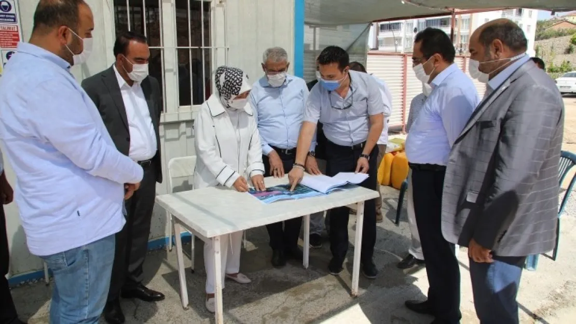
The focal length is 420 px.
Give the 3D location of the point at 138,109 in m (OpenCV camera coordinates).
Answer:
(-0.98, -0.34, 2.77)

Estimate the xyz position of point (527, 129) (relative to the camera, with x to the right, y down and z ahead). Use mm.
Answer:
(962, -131, 1703)

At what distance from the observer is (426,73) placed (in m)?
2.64

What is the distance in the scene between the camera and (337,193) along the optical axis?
2842 millimetres

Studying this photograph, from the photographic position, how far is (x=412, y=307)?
2998 millimetres

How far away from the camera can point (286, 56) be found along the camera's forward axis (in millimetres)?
3402

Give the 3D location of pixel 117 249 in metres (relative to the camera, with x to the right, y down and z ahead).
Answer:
(-1.12, 0.57, 2.77)

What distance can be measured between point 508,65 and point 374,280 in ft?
6.87

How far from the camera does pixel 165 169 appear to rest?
3.87 metres

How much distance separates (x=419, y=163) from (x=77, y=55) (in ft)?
6.36

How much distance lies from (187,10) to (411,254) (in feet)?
9.42

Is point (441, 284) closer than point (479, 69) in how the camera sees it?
No

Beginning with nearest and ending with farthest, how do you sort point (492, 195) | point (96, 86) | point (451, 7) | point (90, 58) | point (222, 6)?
1. point (492, 195)
2. point (96, 86)
3. point (90, 58)
4. point (222, 6)
5. point (451, 7)

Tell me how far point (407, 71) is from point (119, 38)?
28.0 feet

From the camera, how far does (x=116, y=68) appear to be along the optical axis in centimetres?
272

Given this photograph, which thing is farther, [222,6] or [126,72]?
[222,6]

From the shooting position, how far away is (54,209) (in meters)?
1.66

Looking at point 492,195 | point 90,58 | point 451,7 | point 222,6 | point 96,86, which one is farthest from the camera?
point 451,7

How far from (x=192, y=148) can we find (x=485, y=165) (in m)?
2.71

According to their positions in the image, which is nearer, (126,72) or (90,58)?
(126,72)

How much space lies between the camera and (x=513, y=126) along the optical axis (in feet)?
5.68

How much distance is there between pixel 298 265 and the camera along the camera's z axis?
3695mm

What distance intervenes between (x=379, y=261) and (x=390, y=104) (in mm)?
1790
